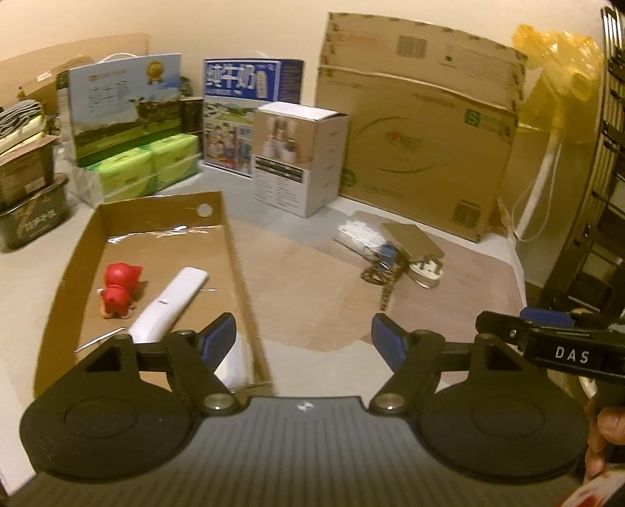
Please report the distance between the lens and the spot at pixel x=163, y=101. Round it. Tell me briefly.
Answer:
Along the camera's viewing axis, the spot at pixel x=163, y=101 is 53 centimeters out.
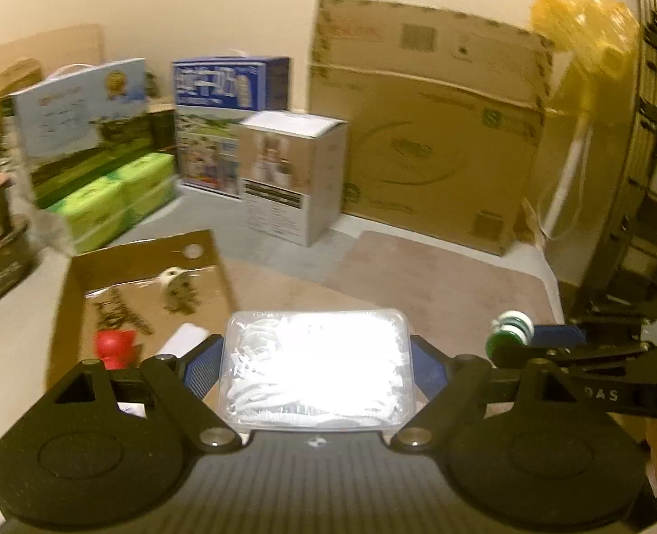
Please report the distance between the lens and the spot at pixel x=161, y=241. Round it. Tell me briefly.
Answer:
Along the camera's viewing axis, the spot at pixel x=161, y=241 is 42 centimeters out.
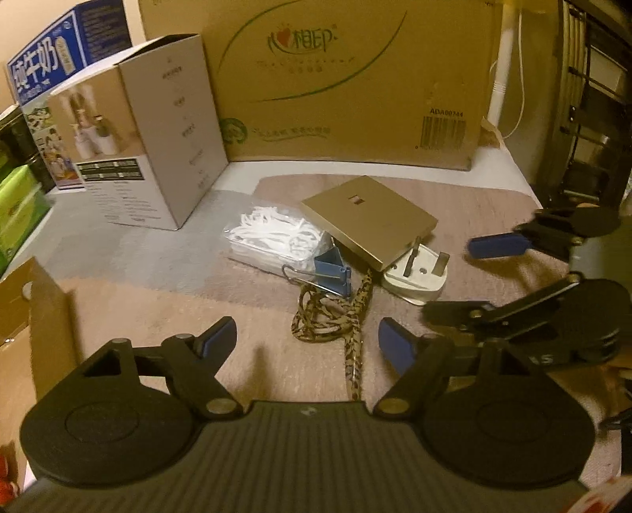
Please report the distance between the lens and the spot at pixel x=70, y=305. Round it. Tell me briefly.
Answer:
Along the camera's viewing axis, the spot at pixel x=70, y=305 is 22 centimeters out.
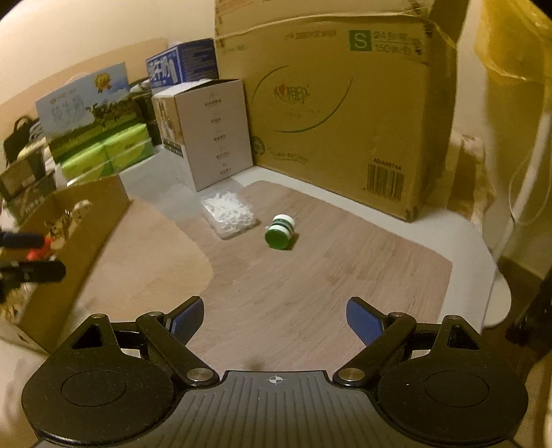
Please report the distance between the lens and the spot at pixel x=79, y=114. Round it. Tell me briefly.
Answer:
Along the camera's viewing axis, the spot at pixel x=79, y=114 is 47 centimeters out.
